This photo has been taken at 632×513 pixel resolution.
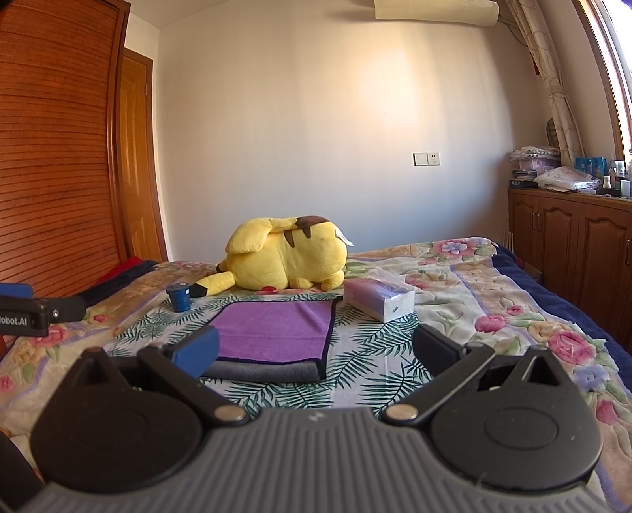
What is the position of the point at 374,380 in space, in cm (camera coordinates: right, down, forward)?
(8.1, 17.5, 39.0)

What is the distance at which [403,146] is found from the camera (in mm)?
1666

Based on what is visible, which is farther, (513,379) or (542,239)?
(542,239)

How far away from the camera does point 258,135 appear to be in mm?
1764

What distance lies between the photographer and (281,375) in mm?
402

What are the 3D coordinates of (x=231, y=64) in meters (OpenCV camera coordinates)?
(-0.605, -1.362, 1.652)

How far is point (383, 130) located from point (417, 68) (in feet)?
1.716

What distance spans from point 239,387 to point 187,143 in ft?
6.364

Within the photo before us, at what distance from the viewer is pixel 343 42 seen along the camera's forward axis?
1.536 metres

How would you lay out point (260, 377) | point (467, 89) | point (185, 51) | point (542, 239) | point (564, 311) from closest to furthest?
point (260, 377), point (564, 311), point (542, 239), point (467, 89), point (185, 51)

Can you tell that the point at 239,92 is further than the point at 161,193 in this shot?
No

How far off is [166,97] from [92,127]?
1.243 m

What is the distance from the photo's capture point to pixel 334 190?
1.794 meters

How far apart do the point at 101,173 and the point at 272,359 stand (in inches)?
39.49

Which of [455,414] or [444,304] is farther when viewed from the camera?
[444,304]

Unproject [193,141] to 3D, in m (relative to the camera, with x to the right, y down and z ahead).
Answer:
(-0.884, -0.830, 1.820)

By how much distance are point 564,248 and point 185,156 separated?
94.43 inches

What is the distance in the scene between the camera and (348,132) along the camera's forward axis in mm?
1694

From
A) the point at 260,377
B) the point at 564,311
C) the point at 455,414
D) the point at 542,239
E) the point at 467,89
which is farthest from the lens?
the point at 467,89

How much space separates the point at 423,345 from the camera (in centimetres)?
11.1

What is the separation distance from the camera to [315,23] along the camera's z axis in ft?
4.974

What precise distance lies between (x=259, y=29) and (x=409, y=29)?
1038mm

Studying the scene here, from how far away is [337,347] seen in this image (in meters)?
0.493
